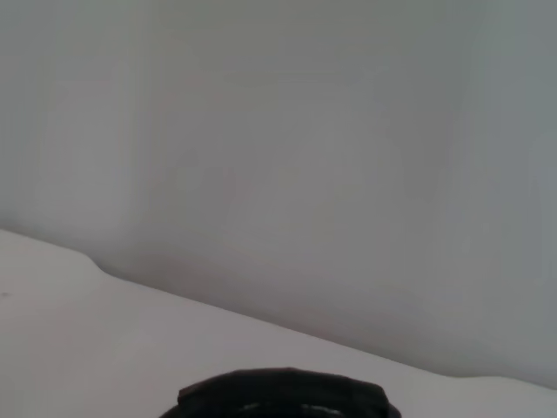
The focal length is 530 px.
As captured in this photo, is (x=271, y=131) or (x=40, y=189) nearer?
(x=271, y=131)

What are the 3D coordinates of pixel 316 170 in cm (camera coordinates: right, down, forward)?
(2.7, -3.4, 44.3)

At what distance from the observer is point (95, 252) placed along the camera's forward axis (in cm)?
54.7

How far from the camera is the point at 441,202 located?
418 millimetres

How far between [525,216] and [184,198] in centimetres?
29.1

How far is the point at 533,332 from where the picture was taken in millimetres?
428

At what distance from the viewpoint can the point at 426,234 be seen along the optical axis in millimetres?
430

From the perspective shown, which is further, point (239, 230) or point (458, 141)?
point (239, 230)

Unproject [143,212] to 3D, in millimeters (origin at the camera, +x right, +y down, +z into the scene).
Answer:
(-137, 2, 514)

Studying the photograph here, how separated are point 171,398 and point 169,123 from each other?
237 millimetres

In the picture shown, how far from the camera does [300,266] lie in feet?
1.562

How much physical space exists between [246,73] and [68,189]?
0.754ft

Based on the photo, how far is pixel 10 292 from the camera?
1.495ft

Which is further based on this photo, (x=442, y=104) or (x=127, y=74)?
(x=127, y=74)

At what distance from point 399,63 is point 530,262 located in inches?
7.23

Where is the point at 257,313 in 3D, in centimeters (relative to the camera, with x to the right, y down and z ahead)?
(-2.6, 10.0, 50.7)

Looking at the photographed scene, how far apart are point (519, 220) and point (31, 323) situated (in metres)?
0.385

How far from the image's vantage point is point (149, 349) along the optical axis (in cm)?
40.6

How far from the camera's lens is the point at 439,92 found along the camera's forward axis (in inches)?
15.47

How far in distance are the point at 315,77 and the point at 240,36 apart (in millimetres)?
70

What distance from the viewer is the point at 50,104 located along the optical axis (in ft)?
1.671
